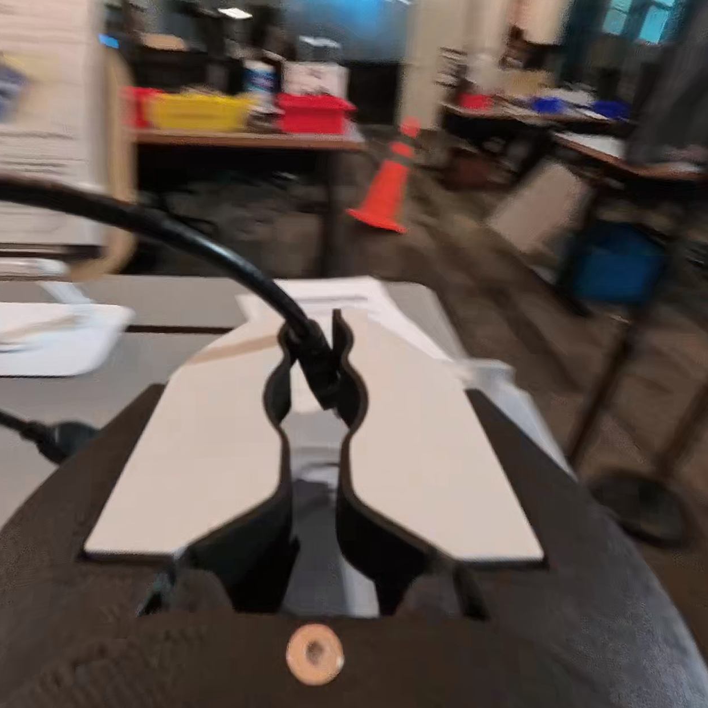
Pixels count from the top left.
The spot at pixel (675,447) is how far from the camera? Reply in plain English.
From the lens, the spot at pixel (675,447) is about 1.22 metres away.
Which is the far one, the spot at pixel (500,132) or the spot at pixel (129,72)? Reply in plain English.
Between the spot at pixel (500,132) and the spot at pixel (129,72), the more distant from the lens is the spot at pixel (500,132).
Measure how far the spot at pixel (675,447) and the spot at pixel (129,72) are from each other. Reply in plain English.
The actual distance between the spot at pixel (675,447) and the spot at pixel (129,72) is close to 2.91 metres.
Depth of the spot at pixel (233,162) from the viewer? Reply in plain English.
The distance from the camera to the spot at pixel (233,162) is 1.79 metres.
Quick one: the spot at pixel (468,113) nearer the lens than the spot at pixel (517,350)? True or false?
false
